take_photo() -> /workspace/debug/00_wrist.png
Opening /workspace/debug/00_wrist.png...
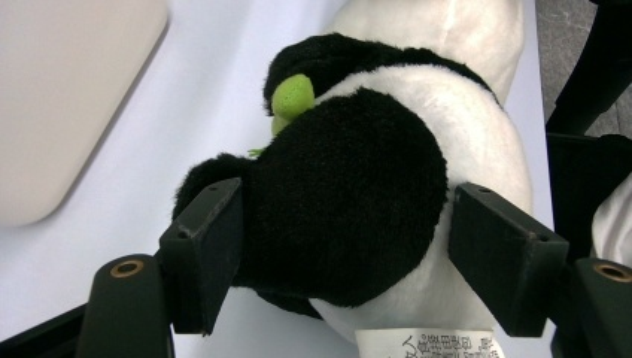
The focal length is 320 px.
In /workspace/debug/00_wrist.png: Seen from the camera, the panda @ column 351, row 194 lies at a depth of 3.5 in.
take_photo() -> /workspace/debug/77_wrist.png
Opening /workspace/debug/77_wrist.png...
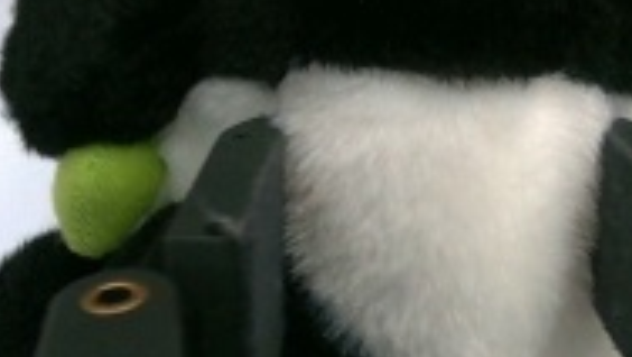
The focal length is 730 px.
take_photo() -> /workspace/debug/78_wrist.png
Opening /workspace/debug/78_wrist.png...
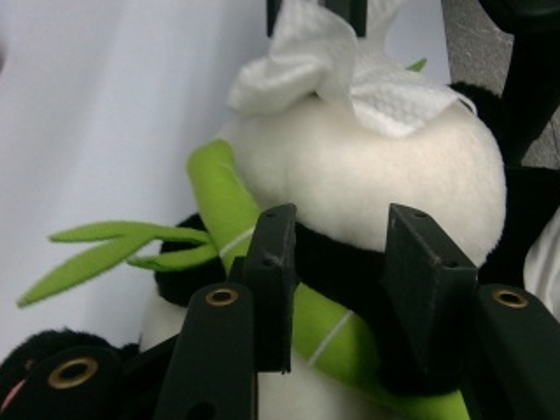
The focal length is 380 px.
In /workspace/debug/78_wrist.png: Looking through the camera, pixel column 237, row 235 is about 3.9 in away.
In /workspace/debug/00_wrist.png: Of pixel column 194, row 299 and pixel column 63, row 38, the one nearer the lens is pixel column 194, row 299.
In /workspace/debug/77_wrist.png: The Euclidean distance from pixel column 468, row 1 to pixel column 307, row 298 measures 2.1 in.
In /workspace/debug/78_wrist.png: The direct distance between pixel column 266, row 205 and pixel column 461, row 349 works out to 3.2 in.
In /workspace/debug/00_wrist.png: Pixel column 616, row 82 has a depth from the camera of 14.7 in.
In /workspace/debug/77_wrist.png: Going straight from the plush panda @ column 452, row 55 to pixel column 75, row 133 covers 2.4 in.
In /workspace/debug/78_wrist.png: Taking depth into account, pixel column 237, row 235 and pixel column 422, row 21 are 10.8 in apart.
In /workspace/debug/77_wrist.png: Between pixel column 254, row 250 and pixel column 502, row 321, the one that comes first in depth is pixel column 254, row 250.
